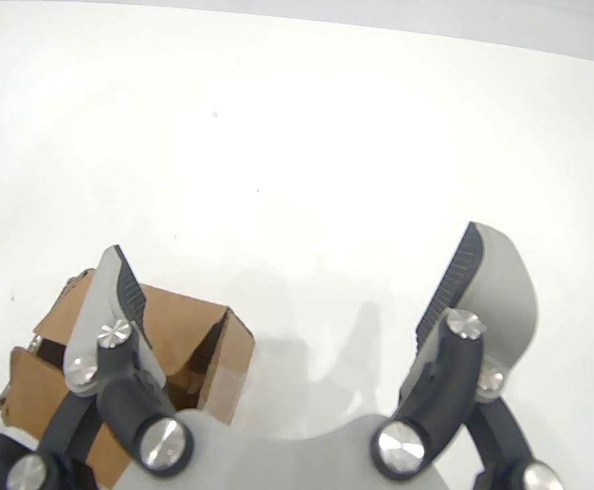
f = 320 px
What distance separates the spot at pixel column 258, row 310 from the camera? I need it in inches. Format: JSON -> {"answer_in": 8.9}
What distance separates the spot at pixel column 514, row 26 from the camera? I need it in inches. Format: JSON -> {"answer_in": 60.3}
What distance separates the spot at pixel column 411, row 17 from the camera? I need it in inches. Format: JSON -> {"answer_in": 62.0}
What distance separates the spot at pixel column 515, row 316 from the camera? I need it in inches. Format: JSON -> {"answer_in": 3.4}
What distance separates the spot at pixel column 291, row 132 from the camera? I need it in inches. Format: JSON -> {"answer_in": 11.8}
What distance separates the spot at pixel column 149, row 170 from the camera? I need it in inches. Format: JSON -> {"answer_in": 11.0}
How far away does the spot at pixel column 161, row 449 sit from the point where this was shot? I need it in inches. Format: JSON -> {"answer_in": 2.2}
